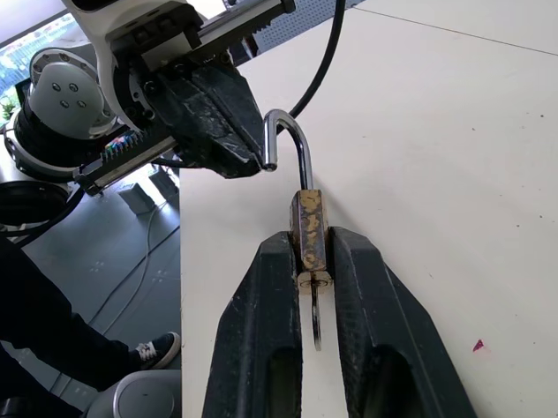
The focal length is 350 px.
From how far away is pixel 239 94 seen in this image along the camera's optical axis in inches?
4.72

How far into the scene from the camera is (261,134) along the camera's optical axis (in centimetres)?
10.3

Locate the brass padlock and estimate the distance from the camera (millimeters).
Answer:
(310, 230), 92 millimeters

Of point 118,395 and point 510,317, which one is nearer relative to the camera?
point 510,317

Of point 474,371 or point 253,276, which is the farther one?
point 474,371

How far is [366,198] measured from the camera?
268 millimetres

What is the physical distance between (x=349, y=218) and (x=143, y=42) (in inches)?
7.13

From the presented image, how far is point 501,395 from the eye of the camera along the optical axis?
151 mm

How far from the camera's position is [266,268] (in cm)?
7.5

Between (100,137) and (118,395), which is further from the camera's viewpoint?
(118,395)

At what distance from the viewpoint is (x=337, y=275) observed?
0.272 feet

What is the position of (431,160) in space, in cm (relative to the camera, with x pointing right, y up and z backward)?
(11.7, 3.7, -26.8)

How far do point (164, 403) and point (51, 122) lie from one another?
320 mm

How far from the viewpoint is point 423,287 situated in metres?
0.198

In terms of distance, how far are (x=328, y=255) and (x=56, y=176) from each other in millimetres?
272

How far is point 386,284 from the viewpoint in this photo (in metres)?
0.070

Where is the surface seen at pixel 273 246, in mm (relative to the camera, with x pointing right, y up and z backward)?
(-1, -9, -85)

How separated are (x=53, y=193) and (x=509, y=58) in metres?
0.425
